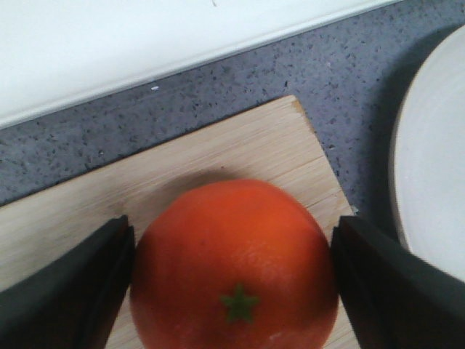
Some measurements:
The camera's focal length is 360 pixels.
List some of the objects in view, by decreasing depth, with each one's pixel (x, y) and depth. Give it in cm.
white plate: [428, 153], 19.8 cm
white plate: [54, 55], 17.2 cm
wooden cutting board: [275, 142], 17.0 cm

